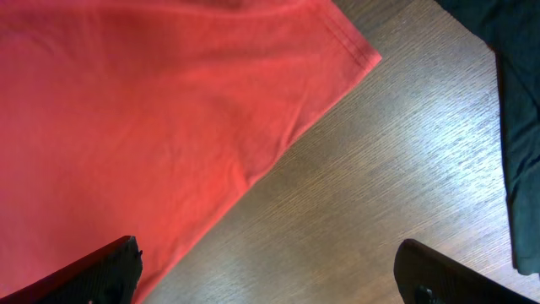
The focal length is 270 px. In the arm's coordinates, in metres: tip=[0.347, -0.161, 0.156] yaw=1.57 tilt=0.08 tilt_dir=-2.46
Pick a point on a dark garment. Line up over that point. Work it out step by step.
Dark garment: pixel (501, 20)
Spot straight below the gripper: (277, 125)
Gap right in the picture ≈ 0.167 m
Gap up in the picture ≈ 0.085 m
Picture right, in the arm's axes = (cos(yaw), sin(yaw)) = (cos(1.57), sin(1.57)) = (0.001, 1.000)
Picture up, in the arm's axes = (-sin(yaw), cos(yaw)) = (-1.000, 0.001)
Move = gap right * picture right + gap up * picture up = 0.167 * (0.001, 1.000) + 0.085 * (-1.000, 0.001) = (-0.085, 0.167) m
Target = tip + move = (0.347, -0.161) + (-0.085, 0.167) = (0.262, 0.006) m
Distance to move = sqrt((-0.085)^2 + 0.167^2) = 0.187 m
Already lined up (within 0.02 m)? 0.187 >= 0.02, so no
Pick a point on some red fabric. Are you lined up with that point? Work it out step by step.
Red fabric: pixel (164, 93)
Spot straight below the gripper: (277, 125)
Gap right in the picture ≈ -0.101 m
Gap up in the picture ≈ 0.028 m
Picture right, in the arm's axes = (cos(yaw), sin(yaw)) = (cos(1.57), sin(1.57)) = (0.001, 1.000)
Picture up, in the arm's axes = (-sin(yaw), cos(yaw)) = (-1.000, 0.001)
Move = gap right * picture right + gap up * picture up = -0.101 * (0.001, 1.000) + 0.028 * (-1.000, 0.001) = (-0.028, -0.101) m
Target = tip + move = (0.347, -0.161) + (-0.028, -0.101) = (0.319, -0.262) m
Distance to move = sqrt((-0.028)^2 + (-0.101)^2) = 0.105 m
Lined up (within 0.02 m)? 0.105 >= 0.02, so no
